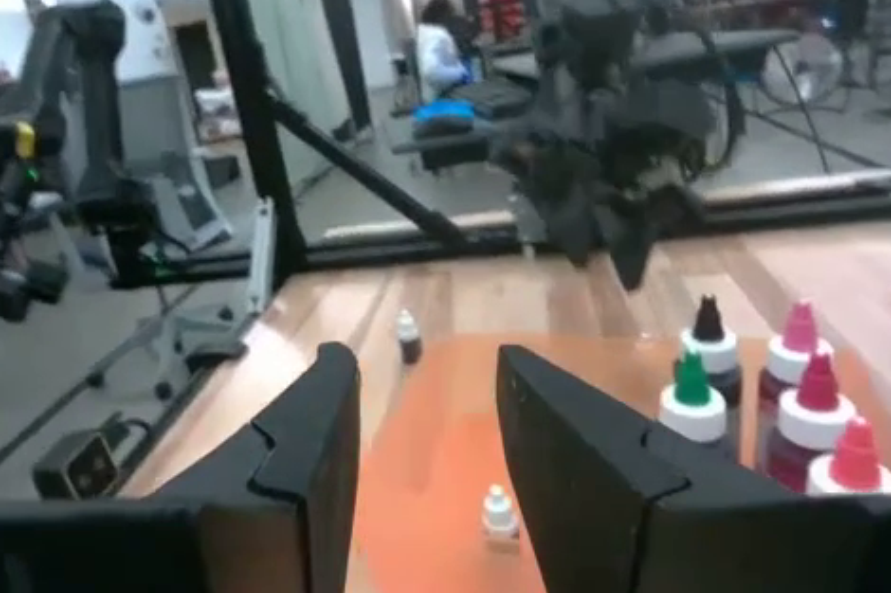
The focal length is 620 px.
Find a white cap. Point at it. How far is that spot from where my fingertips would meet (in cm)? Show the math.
Where the fingertips would meet: pixel (429, 365), depth ≈ 10.9 cm
White cap: pixel (501, 520), depth ≈ 31.8 cm
Forward = object depth - fingertip depth = 31.8 - 10.9 = 20.9 cm
Right of the fingertips ≈ 5.8 cm
Down from the fingertips ≈ 11.6 cm
Distance = √(forward² + right² + down²) = √(20.9² + 5.8² + 11.6²) = 24.6 cm
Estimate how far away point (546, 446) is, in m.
0.08
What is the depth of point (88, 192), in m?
0.82
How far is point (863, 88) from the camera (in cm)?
422.6
